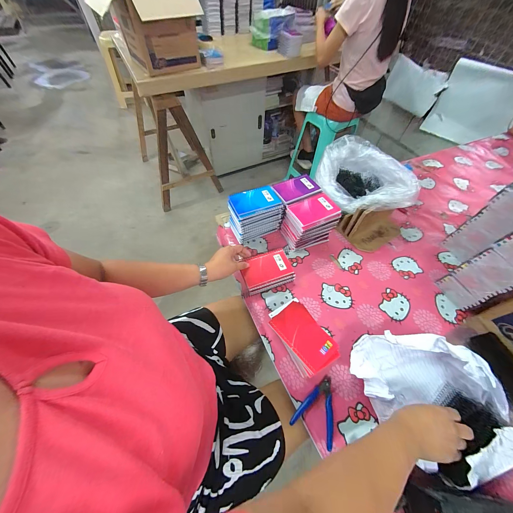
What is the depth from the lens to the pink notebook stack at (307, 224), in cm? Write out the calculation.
Edge pixels: (281, 233), (340, 209)
Physical span across the line of sight ~ 19.5 cm
Span in pixels = sqrt((340 - 281)**2 + (233 - 209)**2) = 64 px
Focal length ~ 220 px
Depth = focal length * physical span / span in pixels = 220 * 19.5 / 64 = 67.0 cm
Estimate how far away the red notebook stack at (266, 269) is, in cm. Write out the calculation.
Edge pixels: (238, 281), (290, 262)
Physical span across the line of sight ~ 15.5 cm
Span in pixels = sqrt((290 - 238)**2 + (281 - 262)**2) = 55 px
Depth = focal length * physical span / span in pixels = 220 * 15.5 / 55 = 62.0 cm
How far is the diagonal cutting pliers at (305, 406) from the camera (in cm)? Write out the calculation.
Edge pixels: (329, 377), (329, 452)
Physical span across the line of sight ~ 15.6 cm
Span in pixels = 452 - 377 = 75 px
Depth = focal length * physical span / span in pixels = 220 * 15.6 / 75 = 45.8 cm
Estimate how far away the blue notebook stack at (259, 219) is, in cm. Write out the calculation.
Edge pixels: (230, 226), (282, 201)
Physical span across the line of sight ~ 17.7 cm
Span in pixels = sqrt((282 - 230)**2 + (226 - 201)**2) = 58 px
Depth = focal length * physical span / span in pixels = 220 * 17.7 / 58 = 67.1 cm
